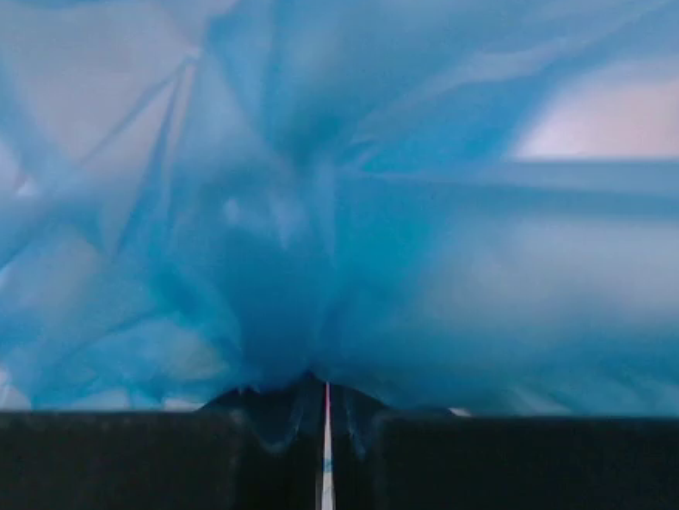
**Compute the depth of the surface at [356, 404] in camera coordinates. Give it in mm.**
83 mm

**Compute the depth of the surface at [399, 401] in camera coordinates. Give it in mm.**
86 mm

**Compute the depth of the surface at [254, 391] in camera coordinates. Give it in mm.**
88 mm

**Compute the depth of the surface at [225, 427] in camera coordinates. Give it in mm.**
35 mm

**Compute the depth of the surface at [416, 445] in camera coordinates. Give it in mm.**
33 mm

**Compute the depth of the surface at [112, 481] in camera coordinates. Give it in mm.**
32 mm

